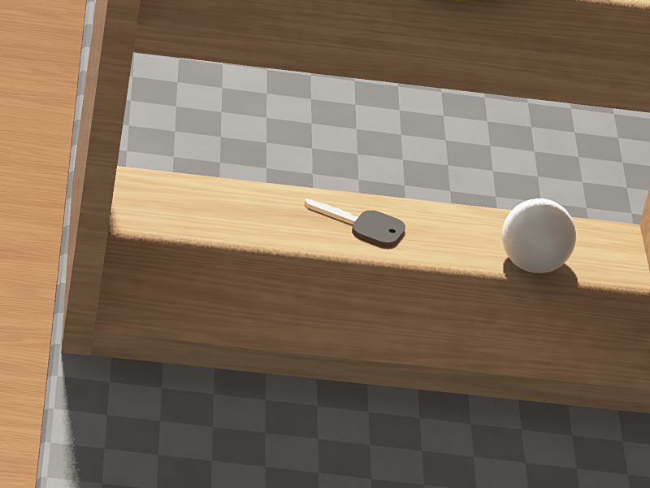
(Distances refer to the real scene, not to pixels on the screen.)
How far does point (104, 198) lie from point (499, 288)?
0.251 m

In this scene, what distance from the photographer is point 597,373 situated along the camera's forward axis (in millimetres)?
1534

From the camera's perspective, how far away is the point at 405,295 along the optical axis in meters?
1.564

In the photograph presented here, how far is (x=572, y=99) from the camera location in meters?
1.423

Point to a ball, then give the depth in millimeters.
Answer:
(539, 236), 1574 millimeters

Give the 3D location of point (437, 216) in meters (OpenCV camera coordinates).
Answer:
(0.063, -0.015, 1.631)

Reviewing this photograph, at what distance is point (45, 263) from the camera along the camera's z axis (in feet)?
9.511

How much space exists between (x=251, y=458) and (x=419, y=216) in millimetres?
230

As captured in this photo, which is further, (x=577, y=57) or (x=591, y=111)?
(x=591, y=111)

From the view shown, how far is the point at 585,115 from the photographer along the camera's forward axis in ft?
5.826

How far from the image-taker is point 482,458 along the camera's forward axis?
4.872 ft

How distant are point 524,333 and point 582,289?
0.193 feet

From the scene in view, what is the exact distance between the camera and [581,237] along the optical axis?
163.8cm

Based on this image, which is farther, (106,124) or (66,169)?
(66,169)

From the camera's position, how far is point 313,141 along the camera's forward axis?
1.703 meters

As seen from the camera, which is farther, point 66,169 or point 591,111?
point 66,169

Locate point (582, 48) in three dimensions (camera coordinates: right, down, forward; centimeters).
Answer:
(12.8, -9.7, 143.9)
